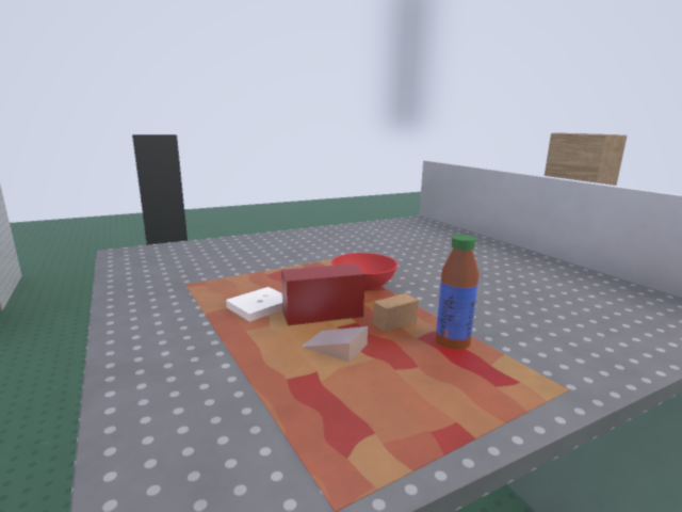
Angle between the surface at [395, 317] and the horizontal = 90°
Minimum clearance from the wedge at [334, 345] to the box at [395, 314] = 4cm
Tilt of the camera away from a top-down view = 72°
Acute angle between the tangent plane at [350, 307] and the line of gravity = 0°
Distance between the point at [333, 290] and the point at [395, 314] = 10cm
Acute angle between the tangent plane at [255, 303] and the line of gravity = 88°
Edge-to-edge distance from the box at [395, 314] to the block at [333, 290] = 3cm
